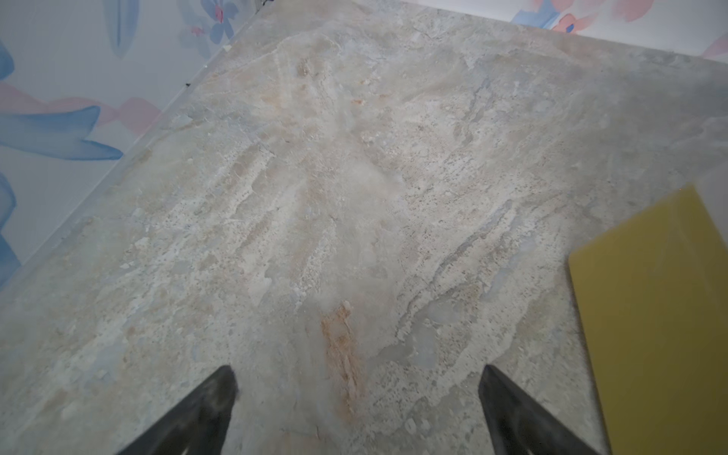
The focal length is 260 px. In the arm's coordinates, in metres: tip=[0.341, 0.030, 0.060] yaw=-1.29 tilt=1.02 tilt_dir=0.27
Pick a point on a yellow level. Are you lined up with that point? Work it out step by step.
Yellow level: at (650, 314)
Going straight down, the gripper lands at: (357, 382)
Gap right in the image ≈ 0.138 m
Gap up in the image ≈ 0.024 m
Image right, in the arm's axes = (cos(yaw), sin(yaw)) = (cos(-1.29), sin(-1.29)) = (0.277, -0.961)
Image up, in the arm's axes = (-sin(yaw), cos(yaw)) = (0.961, 0.277)
Move = gap right · image right + gap up · image up = 0.138 · (0.277, -0.961) + 0.024 · (0.961, 0.277) = (0.061, -0.126) m
Goal = tip + move = (0.341, 0.030) + (0.061, -0.126) = (0.402, -0.096) m
Length of the move = √(0.061² + (-0.126)²) = 0.140 m
Lined up (within 0.02 m)? 0.140 ≥ 0.02, so no
